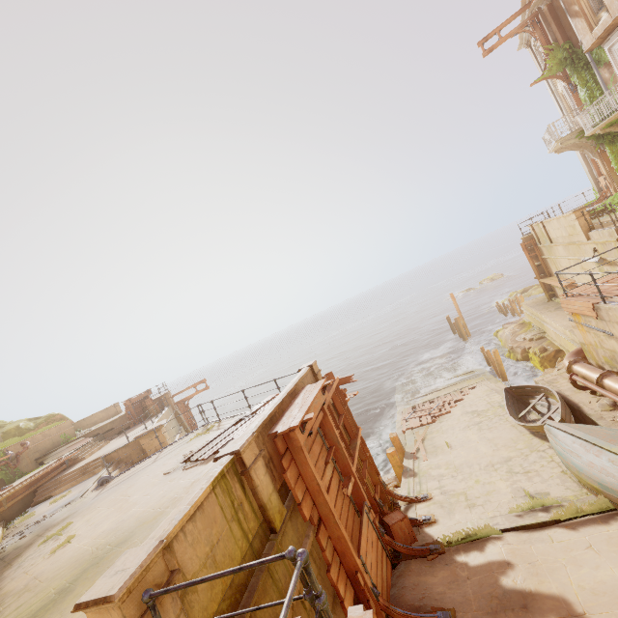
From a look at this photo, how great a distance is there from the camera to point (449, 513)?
349 inches

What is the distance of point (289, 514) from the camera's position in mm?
5484

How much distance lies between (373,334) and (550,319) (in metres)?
52.3

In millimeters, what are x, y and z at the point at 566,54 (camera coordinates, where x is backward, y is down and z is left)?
(-17734, -14603, -14769)

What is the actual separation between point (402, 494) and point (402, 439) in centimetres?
769

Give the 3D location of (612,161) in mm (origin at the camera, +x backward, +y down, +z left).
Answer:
(-17719, -8444, -17414)

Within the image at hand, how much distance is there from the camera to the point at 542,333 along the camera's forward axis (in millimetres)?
21062

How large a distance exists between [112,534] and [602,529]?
10705 mm

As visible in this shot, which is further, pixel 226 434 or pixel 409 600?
pixel 226 434

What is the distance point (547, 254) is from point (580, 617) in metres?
21.3

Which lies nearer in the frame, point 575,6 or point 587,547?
point 587,547

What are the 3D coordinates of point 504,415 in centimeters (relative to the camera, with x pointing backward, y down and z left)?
(-1412, 487, -893)

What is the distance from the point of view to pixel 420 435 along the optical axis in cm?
1641

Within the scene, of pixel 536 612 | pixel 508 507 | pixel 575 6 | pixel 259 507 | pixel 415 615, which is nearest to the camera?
pixel 259 507

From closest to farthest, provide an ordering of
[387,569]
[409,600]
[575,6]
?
[409,600]
[387,569]
[575,6]

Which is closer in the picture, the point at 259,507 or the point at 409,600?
the point at 259,507

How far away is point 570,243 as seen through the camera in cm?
1645

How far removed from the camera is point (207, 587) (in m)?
3.64

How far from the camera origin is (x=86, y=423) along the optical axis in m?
27.2

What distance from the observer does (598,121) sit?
16.6m

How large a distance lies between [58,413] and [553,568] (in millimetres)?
33290

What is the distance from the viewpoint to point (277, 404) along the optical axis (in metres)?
7.00

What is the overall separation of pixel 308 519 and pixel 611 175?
81.4ft
